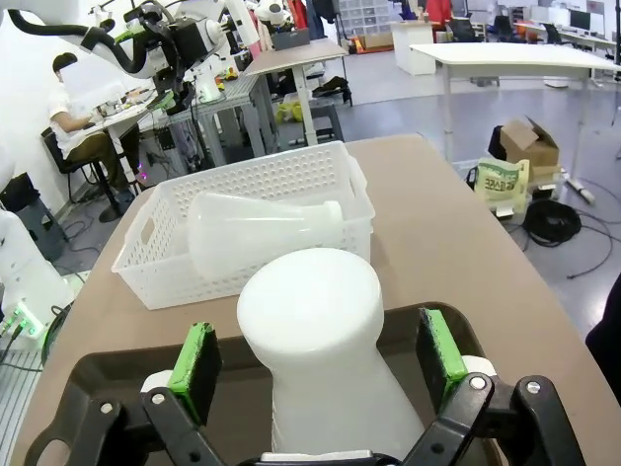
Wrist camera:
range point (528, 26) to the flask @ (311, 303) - 699 cm
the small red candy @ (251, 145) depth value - Small red candy not visible
